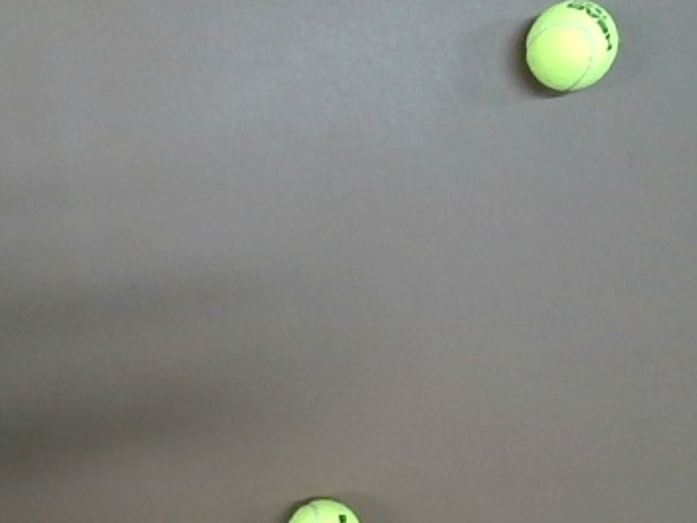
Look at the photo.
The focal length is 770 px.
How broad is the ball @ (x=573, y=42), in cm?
6.6
